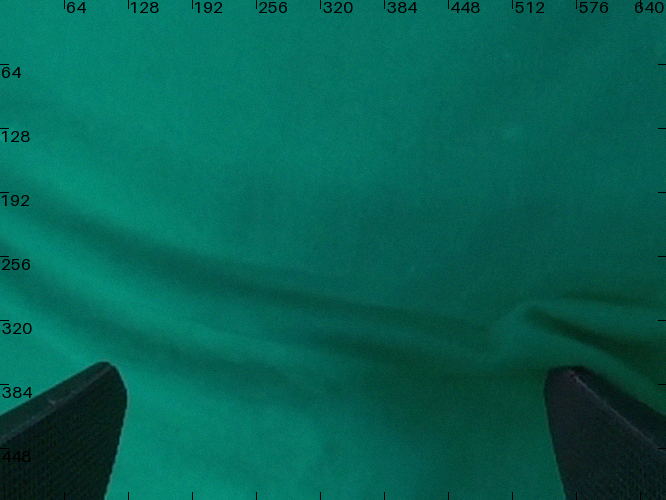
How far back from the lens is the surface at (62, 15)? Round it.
~8 inches
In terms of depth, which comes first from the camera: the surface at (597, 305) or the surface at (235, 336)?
The surface at (597, 305)
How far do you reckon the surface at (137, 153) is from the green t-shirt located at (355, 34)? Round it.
~3 inches
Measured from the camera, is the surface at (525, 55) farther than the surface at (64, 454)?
Yes
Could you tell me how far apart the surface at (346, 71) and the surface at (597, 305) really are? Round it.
~3 inches
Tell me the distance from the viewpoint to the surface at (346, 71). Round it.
~7 inches
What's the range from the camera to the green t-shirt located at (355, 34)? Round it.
~6 inches
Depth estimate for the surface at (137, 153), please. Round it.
~8 inches
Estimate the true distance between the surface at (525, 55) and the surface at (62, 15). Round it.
~5 inches
